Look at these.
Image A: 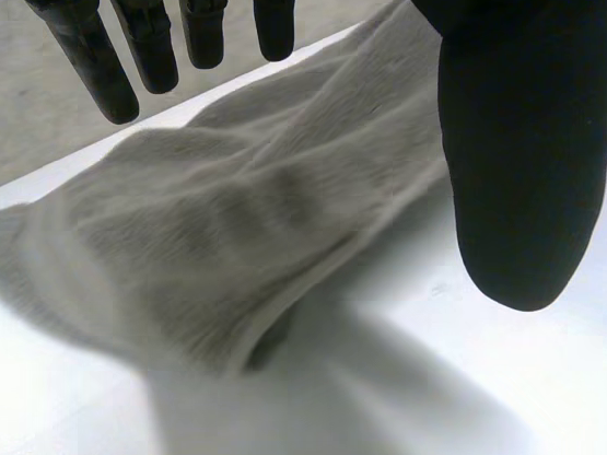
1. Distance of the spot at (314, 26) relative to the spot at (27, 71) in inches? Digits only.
18.1
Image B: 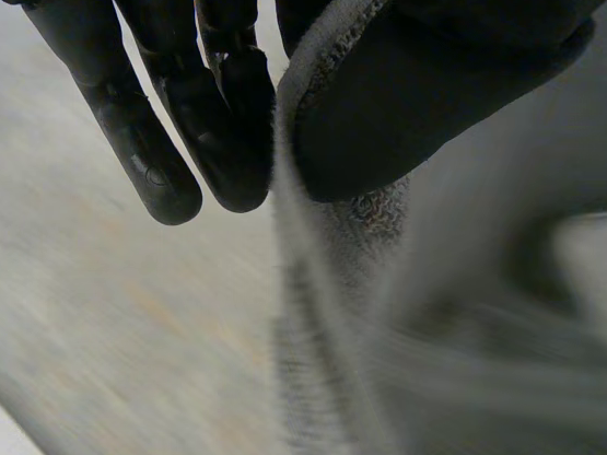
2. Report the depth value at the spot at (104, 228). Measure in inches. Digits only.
23.8
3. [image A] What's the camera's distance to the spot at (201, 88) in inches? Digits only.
27.0
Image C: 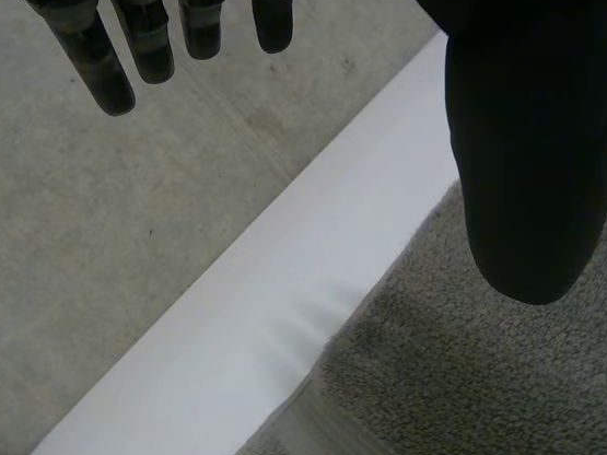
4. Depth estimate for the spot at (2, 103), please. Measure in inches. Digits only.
20.7
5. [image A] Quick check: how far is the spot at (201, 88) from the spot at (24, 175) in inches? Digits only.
11.6
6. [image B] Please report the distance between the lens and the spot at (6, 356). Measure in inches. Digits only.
23.2
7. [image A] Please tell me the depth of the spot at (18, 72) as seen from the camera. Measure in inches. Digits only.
21.9
